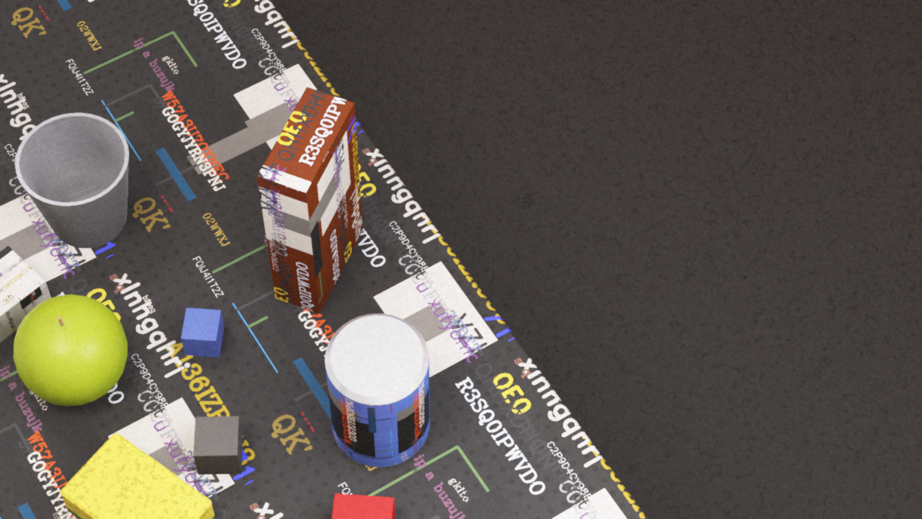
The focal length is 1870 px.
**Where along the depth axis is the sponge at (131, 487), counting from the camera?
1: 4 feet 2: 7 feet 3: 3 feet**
1

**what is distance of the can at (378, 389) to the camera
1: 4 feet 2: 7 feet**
1

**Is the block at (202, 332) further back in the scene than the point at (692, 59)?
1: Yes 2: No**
2

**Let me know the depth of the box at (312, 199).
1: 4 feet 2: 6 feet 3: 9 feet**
1

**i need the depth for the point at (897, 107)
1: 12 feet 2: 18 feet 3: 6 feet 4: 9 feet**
4

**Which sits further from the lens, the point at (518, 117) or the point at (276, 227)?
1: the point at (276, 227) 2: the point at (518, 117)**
2

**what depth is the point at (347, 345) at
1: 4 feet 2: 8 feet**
1

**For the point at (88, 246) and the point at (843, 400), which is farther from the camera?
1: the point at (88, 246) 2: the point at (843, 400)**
2

